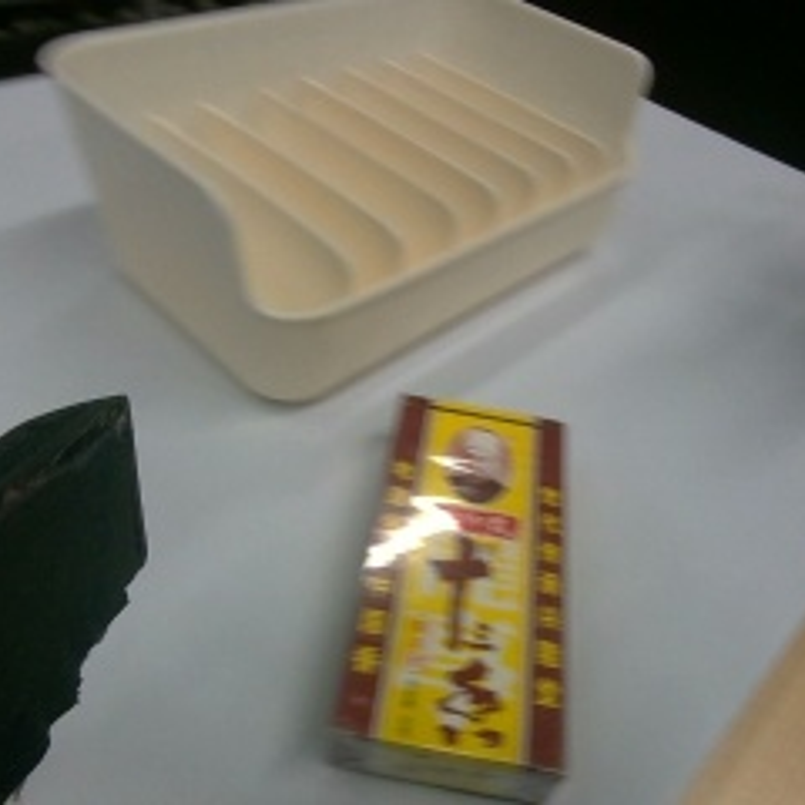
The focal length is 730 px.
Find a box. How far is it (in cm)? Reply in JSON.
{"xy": [451, 712], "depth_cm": 18.1}
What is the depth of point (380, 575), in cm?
20.5
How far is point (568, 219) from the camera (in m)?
0.331
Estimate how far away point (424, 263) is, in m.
0.268
